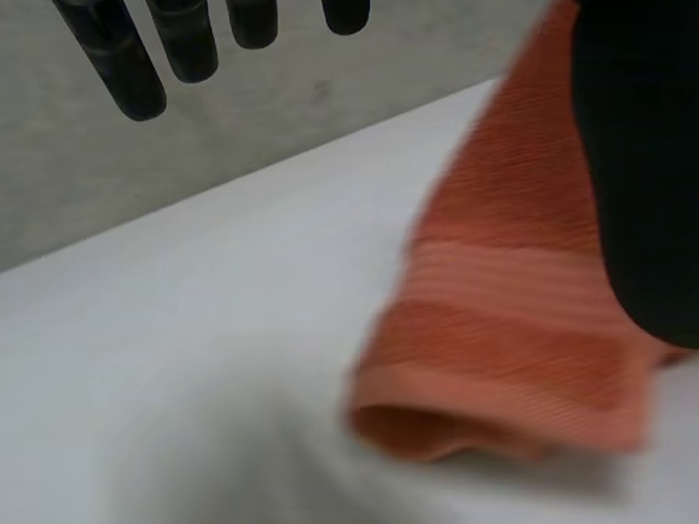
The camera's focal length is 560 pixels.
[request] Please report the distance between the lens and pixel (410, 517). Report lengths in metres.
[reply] 0.200
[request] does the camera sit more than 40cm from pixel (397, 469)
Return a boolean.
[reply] false
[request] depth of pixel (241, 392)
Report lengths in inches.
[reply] 11.5
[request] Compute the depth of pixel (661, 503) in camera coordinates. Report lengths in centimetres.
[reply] 18.2
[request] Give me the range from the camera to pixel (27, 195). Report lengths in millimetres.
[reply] 613
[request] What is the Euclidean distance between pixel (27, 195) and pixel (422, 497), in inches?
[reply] 22.7
